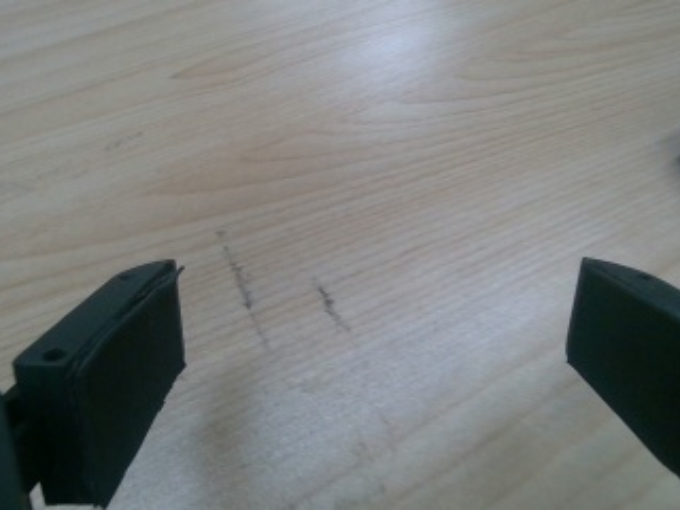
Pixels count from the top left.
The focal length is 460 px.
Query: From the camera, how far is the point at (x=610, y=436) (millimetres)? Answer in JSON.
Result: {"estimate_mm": 117}
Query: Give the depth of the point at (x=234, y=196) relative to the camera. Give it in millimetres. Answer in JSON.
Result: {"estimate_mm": 154}
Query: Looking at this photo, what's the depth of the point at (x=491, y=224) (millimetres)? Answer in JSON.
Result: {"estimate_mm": 150}
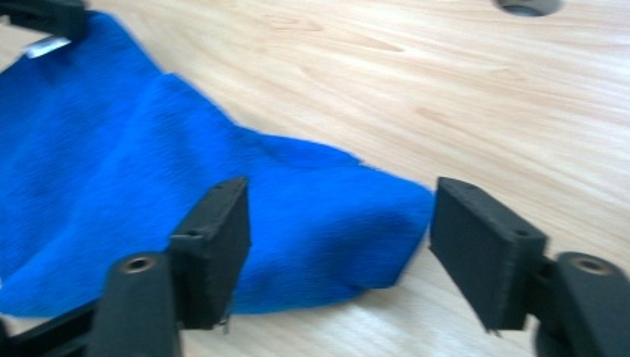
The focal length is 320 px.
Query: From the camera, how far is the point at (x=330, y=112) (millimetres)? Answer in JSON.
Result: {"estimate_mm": 214}
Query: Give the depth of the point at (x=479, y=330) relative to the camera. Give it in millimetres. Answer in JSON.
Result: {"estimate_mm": 134}
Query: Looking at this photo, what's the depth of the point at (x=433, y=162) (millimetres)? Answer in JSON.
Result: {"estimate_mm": 183}
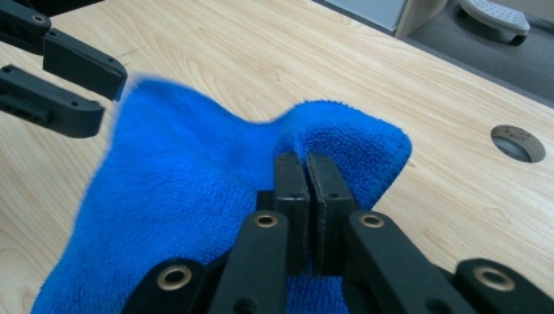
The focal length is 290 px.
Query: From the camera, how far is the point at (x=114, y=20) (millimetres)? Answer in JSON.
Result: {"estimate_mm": 397}
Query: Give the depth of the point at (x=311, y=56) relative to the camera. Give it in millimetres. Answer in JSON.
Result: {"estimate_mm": 361}
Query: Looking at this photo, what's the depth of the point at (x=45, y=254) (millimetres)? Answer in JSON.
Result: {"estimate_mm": 202}
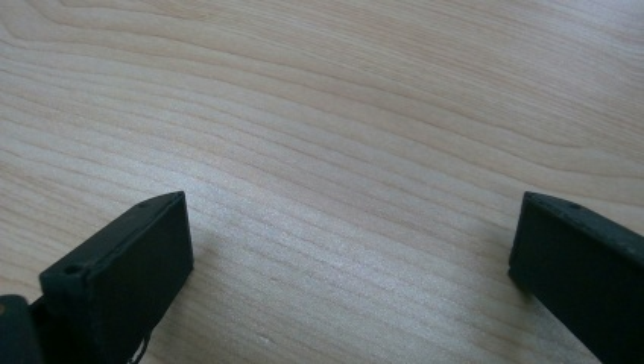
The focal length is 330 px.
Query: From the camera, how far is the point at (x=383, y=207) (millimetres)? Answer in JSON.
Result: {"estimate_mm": 105}
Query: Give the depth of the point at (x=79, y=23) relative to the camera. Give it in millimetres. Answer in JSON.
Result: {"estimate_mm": 144}
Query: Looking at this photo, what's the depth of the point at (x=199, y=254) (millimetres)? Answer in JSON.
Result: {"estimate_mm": 100}
